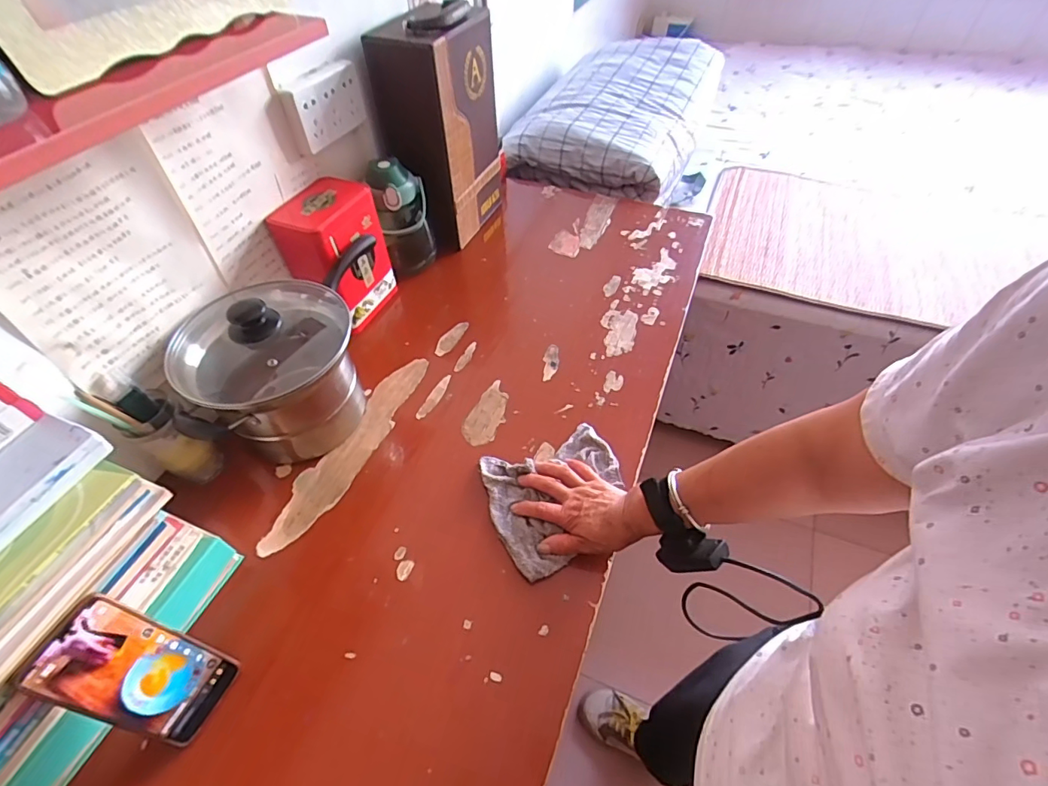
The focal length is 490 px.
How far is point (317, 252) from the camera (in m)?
0.742
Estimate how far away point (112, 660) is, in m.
0.442
